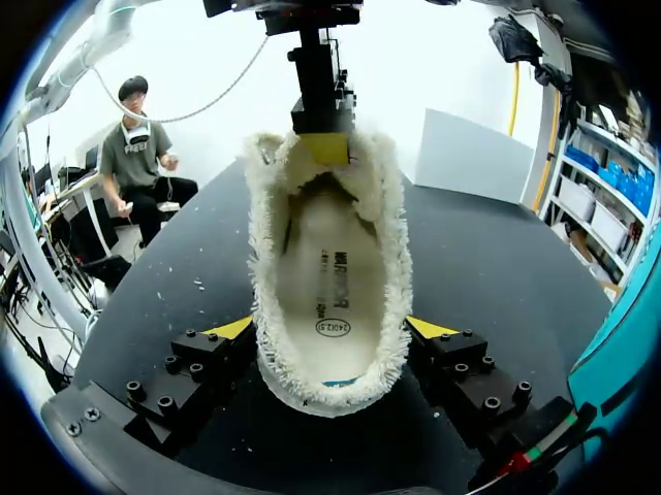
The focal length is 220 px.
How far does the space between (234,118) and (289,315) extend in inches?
65.36

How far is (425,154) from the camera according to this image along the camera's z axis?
32.5 cm

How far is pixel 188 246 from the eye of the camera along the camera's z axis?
18.5 cm

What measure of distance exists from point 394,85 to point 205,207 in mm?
1540

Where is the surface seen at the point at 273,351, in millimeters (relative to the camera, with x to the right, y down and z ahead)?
(-23, 42, 76)

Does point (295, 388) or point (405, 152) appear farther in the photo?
point (405, 152)

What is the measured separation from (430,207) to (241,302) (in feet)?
0.87

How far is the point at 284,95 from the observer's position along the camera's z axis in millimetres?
1220

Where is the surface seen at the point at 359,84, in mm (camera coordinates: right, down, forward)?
(199, -1105, 1193)

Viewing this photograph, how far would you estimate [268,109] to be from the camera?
1.27 m

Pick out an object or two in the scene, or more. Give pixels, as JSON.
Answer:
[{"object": "tongue", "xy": [325, 170]}]

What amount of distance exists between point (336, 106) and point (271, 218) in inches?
2.44

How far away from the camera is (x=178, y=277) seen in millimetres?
150

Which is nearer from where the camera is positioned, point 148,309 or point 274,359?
point 274,359

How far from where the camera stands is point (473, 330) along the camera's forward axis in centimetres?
12.2

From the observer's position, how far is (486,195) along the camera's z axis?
356 mm

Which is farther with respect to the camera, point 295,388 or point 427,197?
point 427,197

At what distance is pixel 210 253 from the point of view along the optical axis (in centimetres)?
17.9
